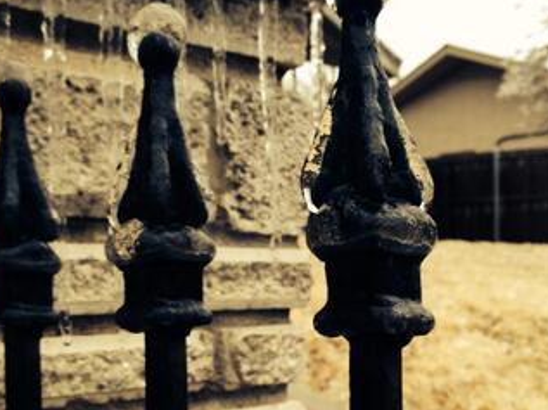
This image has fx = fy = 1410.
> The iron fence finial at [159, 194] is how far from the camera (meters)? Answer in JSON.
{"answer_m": 0.51}
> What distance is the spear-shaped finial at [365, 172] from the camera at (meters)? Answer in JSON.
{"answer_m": 0.45}
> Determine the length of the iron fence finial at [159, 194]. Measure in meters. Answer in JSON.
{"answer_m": 0.12}
